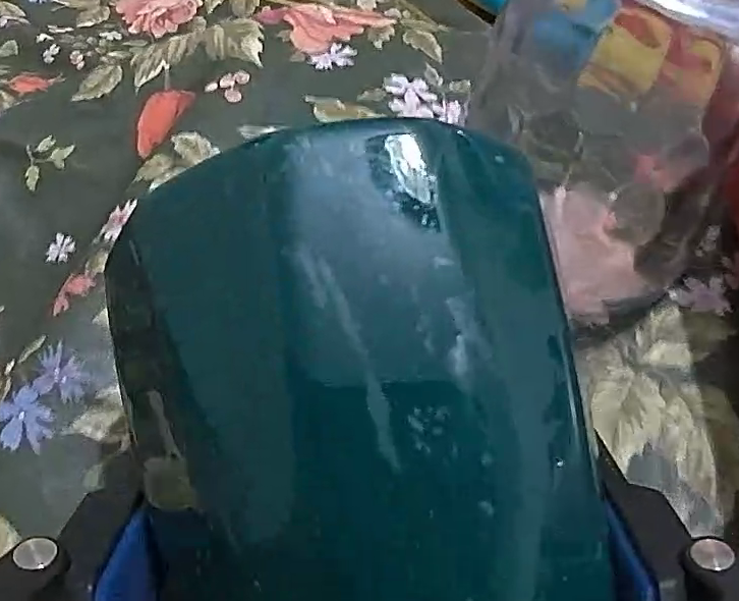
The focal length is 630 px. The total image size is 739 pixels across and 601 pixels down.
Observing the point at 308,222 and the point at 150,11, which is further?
the point at 150,11

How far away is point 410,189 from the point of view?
0.242 ft

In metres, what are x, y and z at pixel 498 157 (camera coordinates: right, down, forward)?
(0.018, -0.020, 0.085)

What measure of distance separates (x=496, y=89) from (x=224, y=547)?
10.4 centimetres

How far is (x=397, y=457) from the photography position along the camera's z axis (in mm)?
69

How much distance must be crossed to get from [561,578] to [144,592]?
63 mm

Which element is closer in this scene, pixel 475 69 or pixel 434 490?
pixel 434 490

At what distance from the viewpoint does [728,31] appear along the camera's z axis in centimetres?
9.1

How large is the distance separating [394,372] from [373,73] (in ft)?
0.47

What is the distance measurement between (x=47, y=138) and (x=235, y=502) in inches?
6.25

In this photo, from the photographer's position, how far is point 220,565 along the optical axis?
0.08 metres

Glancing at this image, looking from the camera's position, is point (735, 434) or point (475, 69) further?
point (475, 69)

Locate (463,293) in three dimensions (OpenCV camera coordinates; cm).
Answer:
(1.1, -0.1, 7.3)

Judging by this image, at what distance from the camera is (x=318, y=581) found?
69 millimetres

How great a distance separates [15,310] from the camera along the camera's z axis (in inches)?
6.35

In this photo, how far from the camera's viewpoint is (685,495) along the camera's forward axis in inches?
4.83

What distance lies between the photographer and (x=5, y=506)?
111 mm
